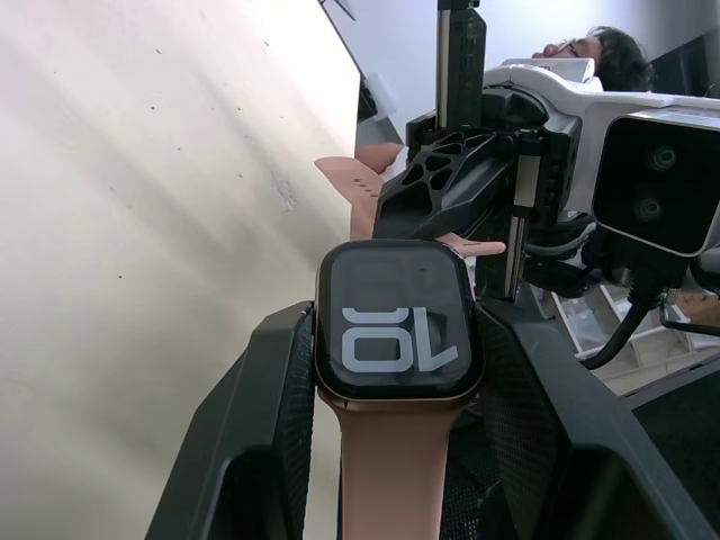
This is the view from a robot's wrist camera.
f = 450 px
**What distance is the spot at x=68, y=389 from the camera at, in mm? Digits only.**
104

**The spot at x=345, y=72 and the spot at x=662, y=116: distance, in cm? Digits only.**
35.6

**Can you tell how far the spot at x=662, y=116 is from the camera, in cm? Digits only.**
14.0

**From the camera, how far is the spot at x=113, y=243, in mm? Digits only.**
133

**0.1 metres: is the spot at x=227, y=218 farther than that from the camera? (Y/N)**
Y

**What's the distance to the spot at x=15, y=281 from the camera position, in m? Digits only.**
0.106

